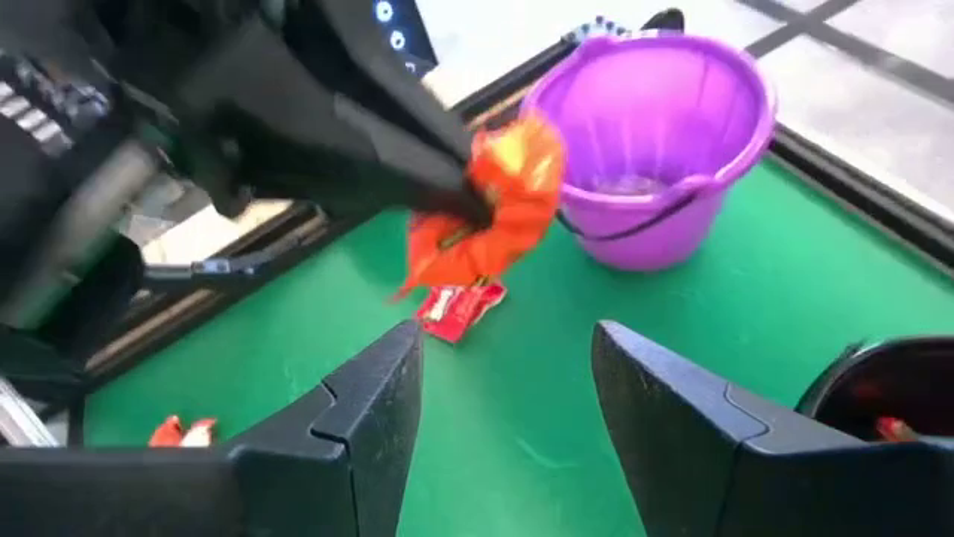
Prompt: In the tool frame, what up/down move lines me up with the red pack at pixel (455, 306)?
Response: Down: 5.2 inches.

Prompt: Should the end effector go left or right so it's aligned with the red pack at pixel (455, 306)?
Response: Left.

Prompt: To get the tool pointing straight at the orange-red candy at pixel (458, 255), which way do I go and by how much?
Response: Left: 0.6 inches and up: 0.3 inches.

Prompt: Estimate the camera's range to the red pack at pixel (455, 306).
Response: 17.1 inches.

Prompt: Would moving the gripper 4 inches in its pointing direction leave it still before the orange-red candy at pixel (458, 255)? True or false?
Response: False.

